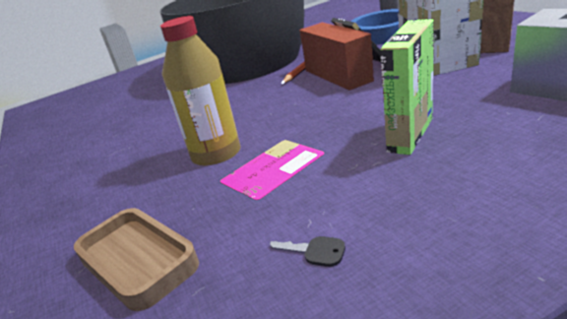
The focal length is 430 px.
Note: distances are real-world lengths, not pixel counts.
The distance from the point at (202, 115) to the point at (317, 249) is 17.7 centimeters.
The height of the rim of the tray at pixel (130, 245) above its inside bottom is 1.0 centimeters.
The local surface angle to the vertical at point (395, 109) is 0 deg.
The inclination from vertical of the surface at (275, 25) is 6 deg.
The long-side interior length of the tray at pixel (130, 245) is 9.0 centimeters.
